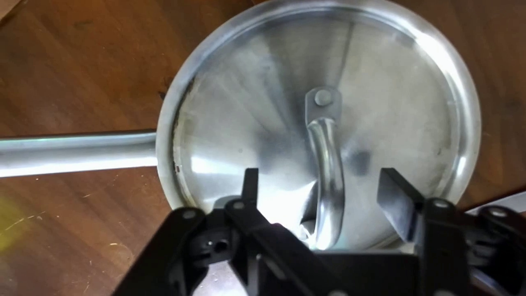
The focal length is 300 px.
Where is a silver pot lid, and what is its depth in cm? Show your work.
Position in the image: (349, 47)
Opposite edges: (173, 125), (479, 125)
Span in pixels = 479 - 173 = 306 px
Physical span ≈ 16.8 cm
Depth = focal length · physical span / span in pixels = 300 · 16.8 / 306 = 16.5 cm
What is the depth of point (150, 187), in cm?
29.2
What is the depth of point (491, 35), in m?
0.238
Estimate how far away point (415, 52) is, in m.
0.153
